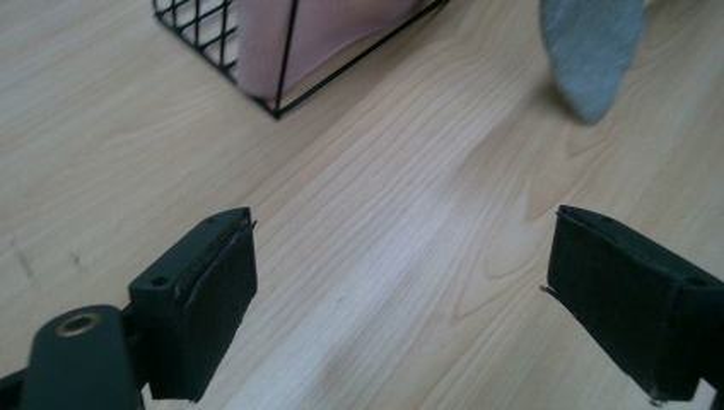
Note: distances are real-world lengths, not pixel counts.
I want to know how far the point at (219, 369) is from the point at (381, 233).
Answer: 0.104 metres.
Determine whether the point at (688, 193) or the point at (484, 65) is closer to the camera.
Answer: The point at (688, 193).
which of the point at (407, 144) and the point at (219, 369) does the camera see from farther away
Answer: The point at (407, 144).
please estimate depth for the point at (613, 281)
Answer: 0.076 metres.
